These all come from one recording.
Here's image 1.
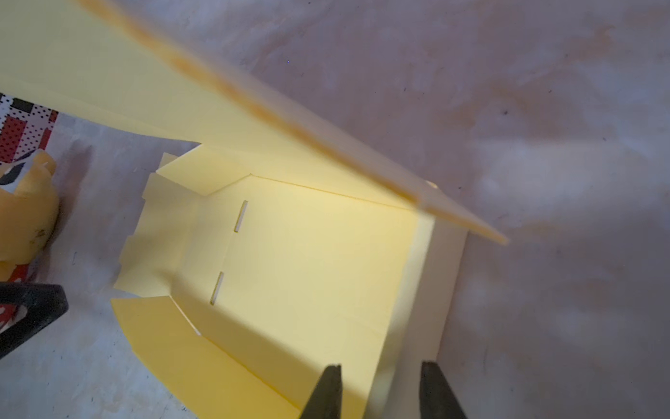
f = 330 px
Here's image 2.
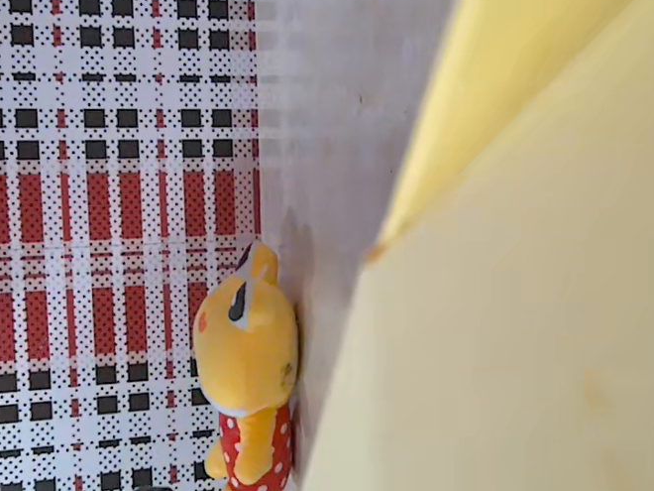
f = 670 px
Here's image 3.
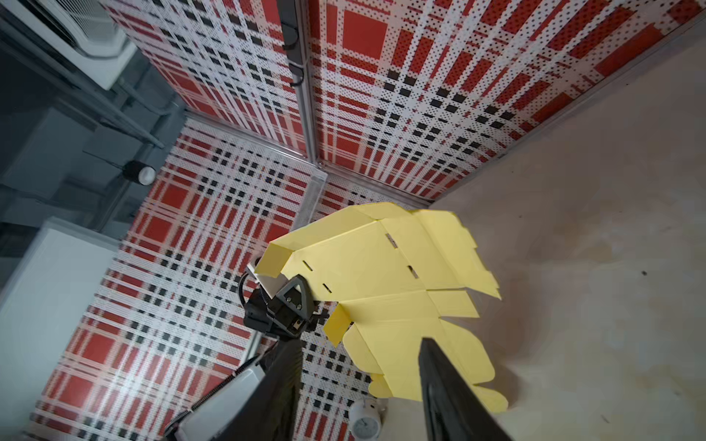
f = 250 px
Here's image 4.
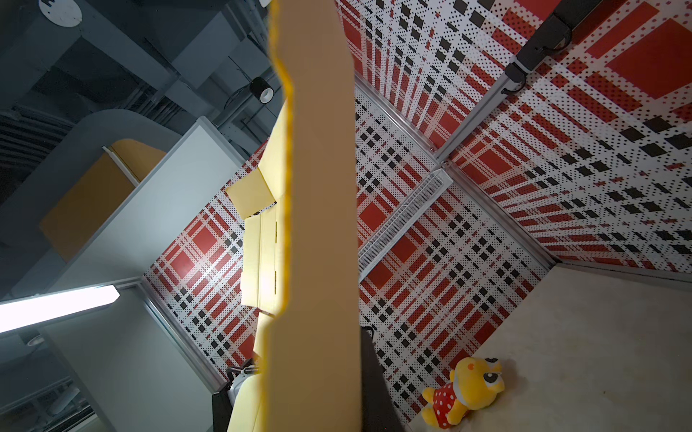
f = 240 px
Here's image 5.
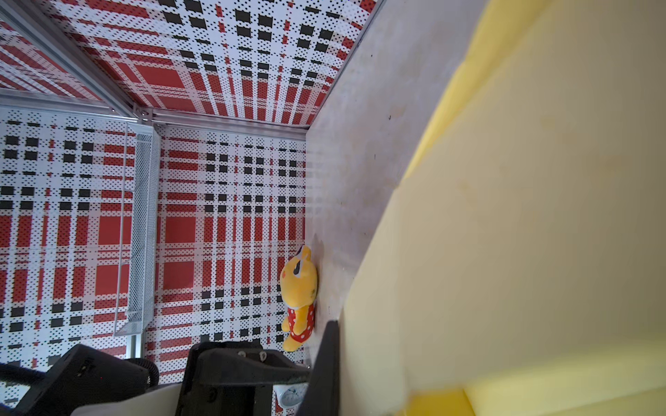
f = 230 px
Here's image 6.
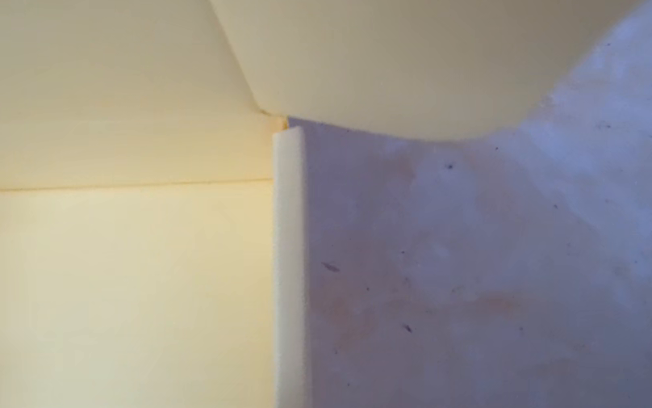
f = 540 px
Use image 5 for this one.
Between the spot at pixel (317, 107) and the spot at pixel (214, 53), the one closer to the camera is the spot at pixel (214, 53).
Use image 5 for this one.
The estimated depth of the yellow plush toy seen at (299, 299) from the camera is 0.492 meters.
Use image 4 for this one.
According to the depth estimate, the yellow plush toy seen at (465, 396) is 0.533 meters from the camera.
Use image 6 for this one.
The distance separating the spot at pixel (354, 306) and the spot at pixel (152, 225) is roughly 0.093 meters.
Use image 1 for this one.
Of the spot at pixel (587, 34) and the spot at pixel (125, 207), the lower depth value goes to the spot at pixel (587, 34).
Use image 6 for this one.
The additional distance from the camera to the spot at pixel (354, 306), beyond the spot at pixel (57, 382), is 0.071 meters.
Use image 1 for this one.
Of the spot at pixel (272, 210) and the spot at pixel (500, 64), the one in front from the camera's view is the spot at pixel (500, 64).
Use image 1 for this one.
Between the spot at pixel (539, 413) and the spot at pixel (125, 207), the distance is 0.352 meters.
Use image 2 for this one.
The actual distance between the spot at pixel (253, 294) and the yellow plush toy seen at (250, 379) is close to 0.063 meters.
